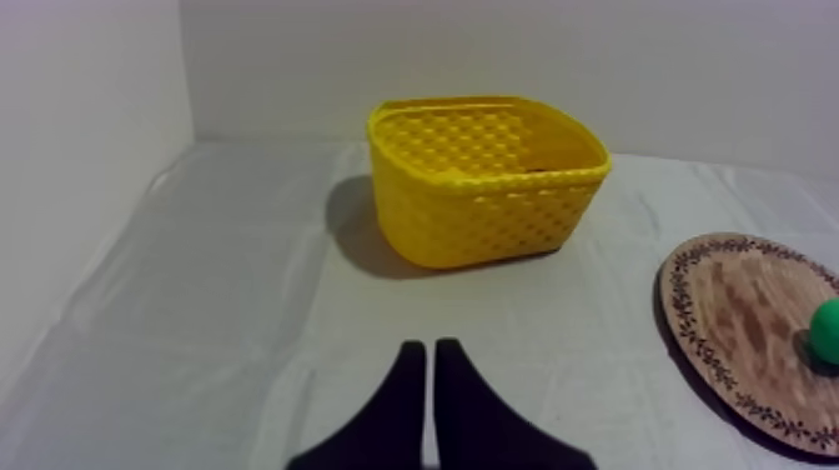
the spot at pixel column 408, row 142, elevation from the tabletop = 2.4 in
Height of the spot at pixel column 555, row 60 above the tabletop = 5.0 in
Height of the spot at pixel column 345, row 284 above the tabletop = 0.0 in
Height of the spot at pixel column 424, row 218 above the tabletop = 2.5 in
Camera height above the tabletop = 11.3 in
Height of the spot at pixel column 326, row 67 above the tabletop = 4.1 in
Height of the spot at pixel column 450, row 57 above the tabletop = 4.7 in
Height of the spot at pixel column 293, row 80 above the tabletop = 3.4 in
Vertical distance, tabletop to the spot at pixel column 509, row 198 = 3.4 in
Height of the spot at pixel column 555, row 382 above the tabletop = 0.0 in
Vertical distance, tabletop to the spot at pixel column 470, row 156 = 1.5 in
